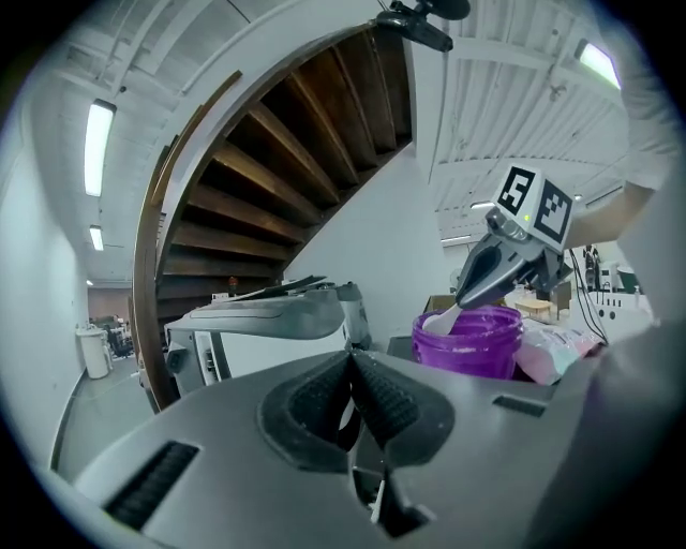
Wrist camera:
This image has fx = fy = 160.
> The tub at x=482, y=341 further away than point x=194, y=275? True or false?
False
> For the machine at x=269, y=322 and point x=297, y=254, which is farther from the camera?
Point x=297, y=254
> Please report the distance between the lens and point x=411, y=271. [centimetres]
141 cm
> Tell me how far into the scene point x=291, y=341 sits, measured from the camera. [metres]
0.34 m
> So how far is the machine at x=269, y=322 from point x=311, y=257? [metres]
1.33 m
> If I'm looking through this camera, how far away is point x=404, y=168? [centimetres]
140 cm
